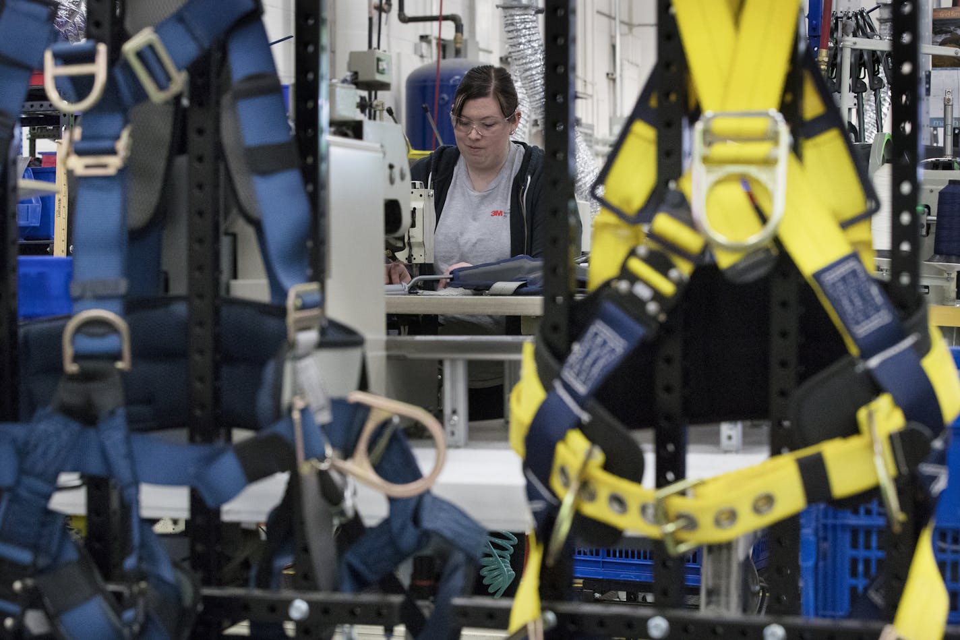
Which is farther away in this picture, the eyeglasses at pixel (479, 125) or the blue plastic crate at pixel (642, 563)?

It would be the eyeglasses.

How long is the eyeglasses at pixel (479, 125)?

0.14 m end to end.

